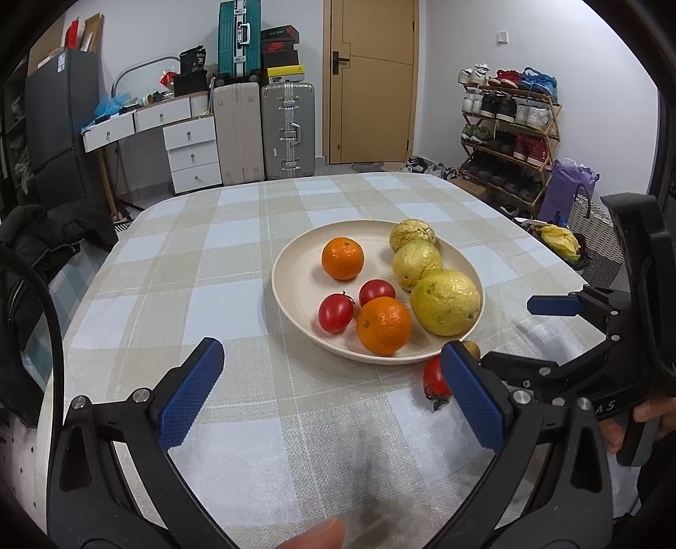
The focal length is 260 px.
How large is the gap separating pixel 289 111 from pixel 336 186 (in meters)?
1.44

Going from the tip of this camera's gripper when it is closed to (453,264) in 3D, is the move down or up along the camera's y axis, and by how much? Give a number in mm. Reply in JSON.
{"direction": "up", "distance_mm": 36}

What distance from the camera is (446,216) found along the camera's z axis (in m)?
0.47

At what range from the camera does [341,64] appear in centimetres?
191.1

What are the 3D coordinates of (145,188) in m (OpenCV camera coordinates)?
(-1.682, -0.697, 1.838)

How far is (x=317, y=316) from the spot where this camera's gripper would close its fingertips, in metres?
0.13

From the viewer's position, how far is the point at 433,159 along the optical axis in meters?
2.48

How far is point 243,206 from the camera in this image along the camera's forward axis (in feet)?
1.58

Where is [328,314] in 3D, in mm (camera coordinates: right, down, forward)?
(-2, 43, 227)

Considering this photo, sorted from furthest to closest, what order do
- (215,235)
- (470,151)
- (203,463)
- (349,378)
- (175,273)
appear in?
(470,151), (215,235), (175,273), (349,378), (203,463)

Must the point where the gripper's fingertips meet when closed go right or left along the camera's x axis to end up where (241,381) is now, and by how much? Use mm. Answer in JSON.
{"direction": "left", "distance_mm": 76}

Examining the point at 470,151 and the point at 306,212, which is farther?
the point at 470,151

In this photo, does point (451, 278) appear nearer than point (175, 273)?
Yes

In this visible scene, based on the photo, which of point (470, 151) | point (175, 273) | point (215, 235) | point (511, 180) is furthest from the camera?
point (470, 151)

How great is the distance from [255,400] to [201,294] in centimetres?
15.5

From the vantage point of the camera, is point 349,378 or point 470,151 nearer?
point 349,378

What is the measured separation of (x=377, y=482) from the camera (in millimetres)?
130

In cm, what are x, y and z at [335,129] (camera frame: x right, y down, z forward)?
(4.4, -134.7, 232.4)

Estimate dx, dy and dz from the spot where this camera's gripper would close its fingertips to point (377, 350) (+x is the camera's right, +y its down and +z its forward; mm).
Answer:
(39, 36, 74)

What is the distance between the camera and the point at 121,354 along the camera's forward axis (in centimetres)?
19.6

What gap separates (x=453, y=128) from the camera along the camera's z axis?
204.5 centimetres

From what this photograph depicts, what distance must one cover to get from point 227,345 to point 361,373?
0.418 feet

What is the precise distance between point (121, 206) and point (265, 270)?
2193 millimetres

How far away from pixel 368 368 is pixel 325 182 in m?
0.48

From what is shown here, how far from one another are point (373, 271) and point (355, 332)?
0.10m

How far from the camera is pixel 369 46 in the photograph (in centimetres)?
183.6

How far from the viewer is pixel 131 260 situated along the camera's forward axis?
0.33 m
